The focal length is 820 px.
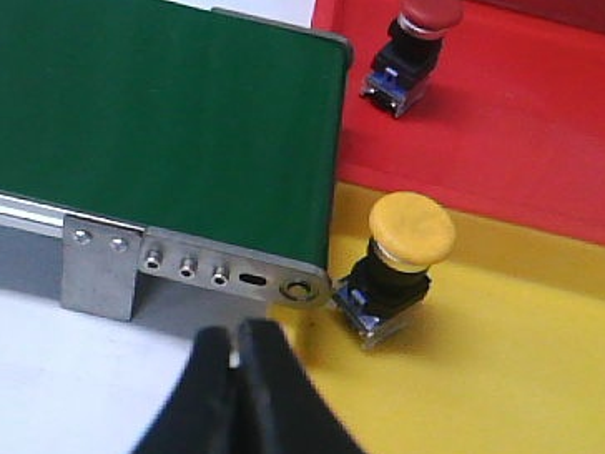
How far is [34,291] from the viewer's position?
0.381 metres

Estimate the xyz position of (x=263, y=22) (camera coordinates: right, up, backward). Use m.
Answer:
(-0.021, 0.109, -0.429)

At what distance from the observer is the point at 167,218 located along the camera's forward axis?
1.109 ft

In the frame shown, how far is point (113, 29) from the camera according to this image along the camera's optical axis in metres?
0.399

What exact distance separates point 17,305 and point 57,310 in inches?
0.72

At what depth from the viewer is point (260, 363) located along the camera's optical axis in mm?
100

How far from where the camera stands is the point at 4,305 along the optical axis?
0.373m

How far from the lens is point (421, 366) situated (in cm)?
40.6

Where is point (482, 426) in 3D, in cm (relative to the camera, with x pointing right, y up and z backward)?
(8.2, -9.1, -39.4)

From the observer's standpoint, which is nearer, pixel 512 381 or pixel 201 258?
pixel 201 258

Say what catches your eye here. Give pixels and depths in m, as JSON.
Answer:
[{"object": "red tray", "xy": [572, 118], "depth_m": 0.547}, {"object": "red button", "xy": [421, 39], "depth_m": 0.465}, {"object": "yellow tray", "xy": [539, 436], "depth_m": 0.398}, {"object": "yellow button", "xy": [393, 260], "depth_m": 0.353}]

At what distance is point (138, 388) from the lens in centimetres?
36.6

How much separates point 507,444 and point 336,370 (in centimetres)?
8.2

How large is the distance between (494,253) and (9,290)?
0.812ft

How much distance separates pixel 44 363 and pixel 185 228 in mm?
92

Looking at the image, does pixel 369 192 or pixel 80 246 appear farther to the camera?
pixel 369 192

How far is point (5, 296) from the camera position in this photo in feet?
1.232

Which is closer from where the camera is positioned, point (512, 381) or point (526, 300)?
point (512, 381)
